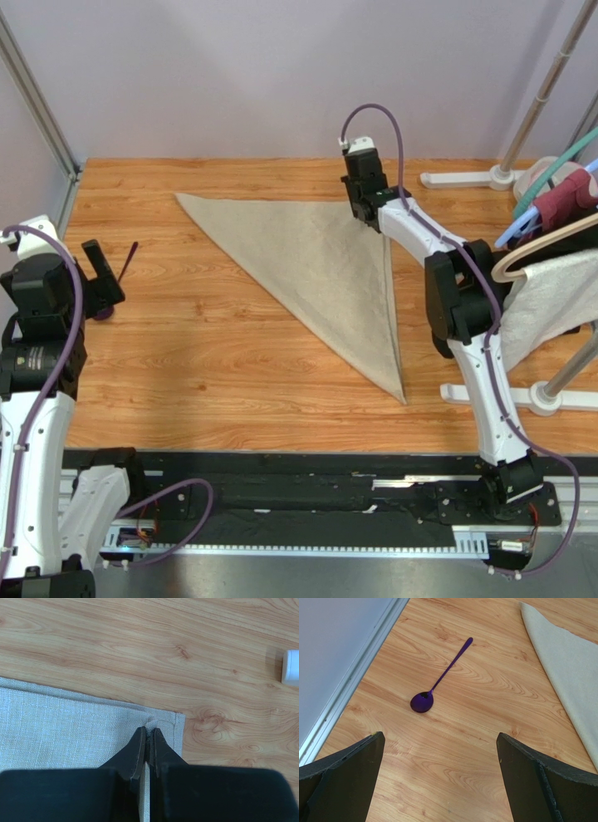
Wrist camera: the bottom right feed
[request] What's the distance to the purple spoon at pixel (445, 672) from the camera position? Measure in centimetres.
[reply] 42.0 cm
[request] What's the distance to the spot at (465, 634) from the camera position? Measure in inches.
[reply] 17.8 in
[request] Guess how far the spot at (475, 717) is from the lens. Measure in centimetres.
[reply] 40.5 cm
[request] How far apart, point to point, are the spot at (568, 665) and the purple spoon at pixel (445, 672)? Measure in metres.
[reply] 0.279 m
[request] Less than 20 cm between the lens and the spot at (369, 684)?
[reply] no
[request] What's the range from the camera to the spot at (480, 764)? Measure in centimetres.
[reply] 38.3 cm
